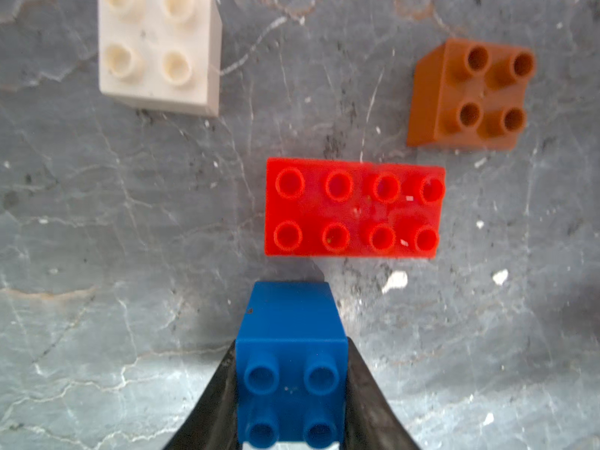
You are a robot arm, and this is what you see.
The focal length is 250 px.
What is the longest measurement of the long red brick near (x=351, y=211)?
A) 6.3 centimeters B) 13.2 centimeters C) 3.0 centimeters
A
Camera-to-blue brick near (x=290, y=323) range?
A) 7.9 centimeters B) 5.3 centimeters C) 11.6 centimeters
A
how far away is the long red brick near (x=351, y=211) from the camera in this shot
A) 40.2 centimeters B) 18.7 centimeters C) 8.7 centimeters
C
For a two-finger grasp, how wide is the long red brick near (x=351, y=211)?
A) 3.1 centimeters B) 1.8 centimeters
A
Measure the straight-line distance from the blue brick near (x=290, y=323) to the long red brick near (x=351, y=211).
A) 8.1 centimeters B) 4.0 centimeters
B
